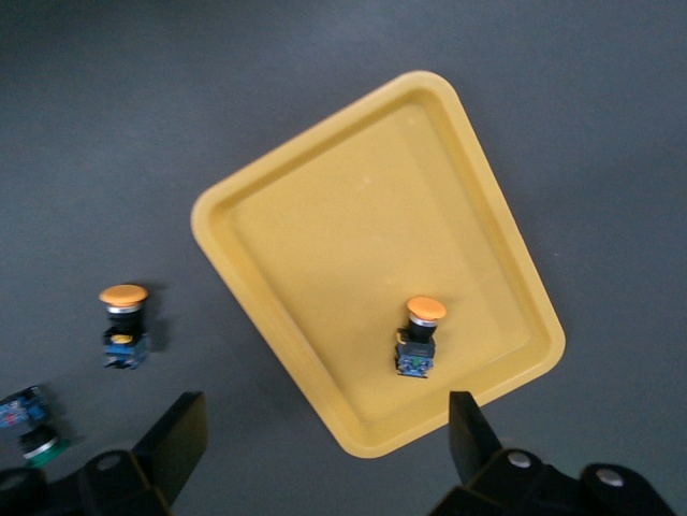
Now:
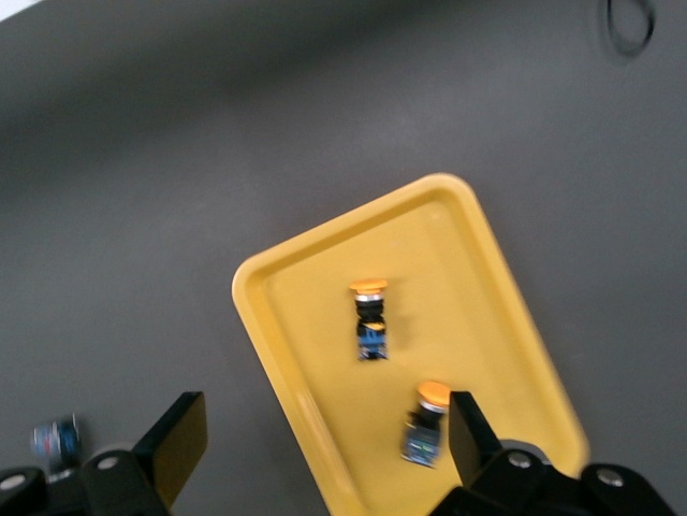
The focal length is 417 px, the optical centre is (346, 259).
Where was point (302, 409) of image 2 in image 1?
[290, 342]
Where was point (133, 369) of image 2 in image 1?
[93, 328]
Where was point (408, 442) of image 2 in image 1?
[401, 358]
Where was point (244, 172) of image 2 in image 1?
[182, 85]
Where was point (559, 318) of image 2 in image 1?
[541, 218]
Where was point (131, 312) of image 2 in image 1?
[75, 266]
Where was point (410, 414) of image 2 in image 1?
[401, 331]
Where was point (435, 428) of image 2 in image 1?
[427, 342]
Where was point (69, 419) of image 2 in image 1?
[28, 390]
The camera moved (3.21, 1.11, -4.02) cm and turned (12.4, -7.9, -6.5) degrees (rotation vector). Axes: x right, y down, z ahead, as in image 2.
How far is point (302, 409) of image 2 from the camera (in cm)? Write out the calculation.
In image 1: (290, 342)
Lens distortion: small
Corrected for the turn = (290, 342) rotated by (-12.4, 7.9, 6.5) degrees = (331, 436)
Disparity in x = 331 − 302 = 29 px
Pixels from centre = 331 − 346 = -15 px
Depth = (focal length × move right − pixels from centre × move ahead) ÷ disparity = (417 × 3.21 − (-15) × (-4.02)) ÷ 29 = (1338.57 − 60.3) ÷ 29 = 1278.27 ÷ 29 = 44.1 cm
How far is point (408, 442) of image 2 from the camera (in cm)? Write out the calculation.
In image 1: (401, 358)
Lens distortion: small
Corrected for the turn = (401, 358) rotated by (-12.4, 7.9, 6.5) degrees = (450, 475)
Disparity in x = 450 − 408 = 42 px
Pixels from centre = 450 − 346 = 104 px
Depth = (focal length × move right − pixels from centre × move ahead) ÷ disparity = (417 × 3.21 − 104 × (-4.02)) ÷ 42 = (1338.57 − (-418.08)) ÷ 42 = 1756.65 ÷ 42 = 41.8 cm
